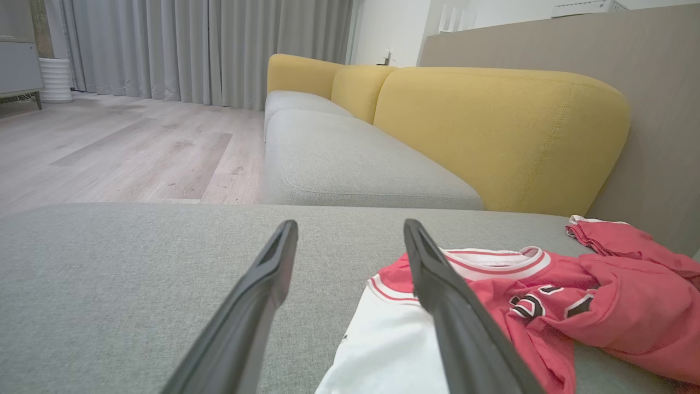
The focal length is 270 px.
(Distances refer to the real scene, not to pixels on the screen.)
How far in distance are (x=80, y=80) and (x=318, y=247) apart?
158.86 inches

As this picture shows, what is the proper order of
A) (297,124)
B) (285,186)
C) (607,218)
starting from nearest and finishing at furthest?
1. (285,186)
2. (607,218)
3. (297,124)

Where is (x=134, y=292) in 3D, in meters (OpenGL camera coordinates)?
(-0.176, -0.068, -0.211)

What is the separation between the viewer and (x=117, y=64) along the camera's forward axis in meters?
2.767

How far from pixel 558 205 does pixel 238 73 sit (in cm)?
349.2

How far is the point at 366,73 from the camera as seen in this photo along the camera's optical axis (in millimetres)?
1748

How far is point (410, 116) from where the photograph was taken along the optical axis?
47.51 inches

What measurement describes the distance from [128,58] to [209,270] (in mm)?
3802

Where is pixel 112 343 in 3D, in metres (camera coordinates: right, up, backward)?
(-0.160, -0.090, -0.171)

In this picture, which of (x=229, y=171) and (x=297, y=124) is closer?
(x=297, y=124)

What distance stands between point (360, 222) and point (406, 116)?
1008 mm

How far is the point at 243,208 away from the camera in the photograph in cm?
38.0

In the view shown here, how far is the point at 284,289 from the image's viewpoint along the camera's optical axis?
0.082 m

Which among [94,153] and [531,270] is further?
[94,153]

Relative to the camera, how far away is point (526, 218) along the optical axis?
511 mm

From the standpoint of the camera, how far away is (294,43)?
10.392 feet

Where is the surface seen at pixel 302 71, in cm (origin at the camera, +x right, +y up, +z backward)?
(-46.3, 131.7, -253.8)

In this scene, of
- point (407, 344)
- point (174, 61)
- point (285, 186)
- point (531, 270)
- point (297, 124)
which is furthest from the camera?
point (174, 61)

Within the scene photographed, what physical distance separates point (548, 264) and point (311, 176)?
463 millimetres

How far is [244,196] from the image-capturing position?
1210mm

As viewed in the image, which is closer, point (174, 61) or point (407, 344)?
point (407, 344)

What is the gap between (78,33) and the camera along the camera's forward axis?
8.346 feet
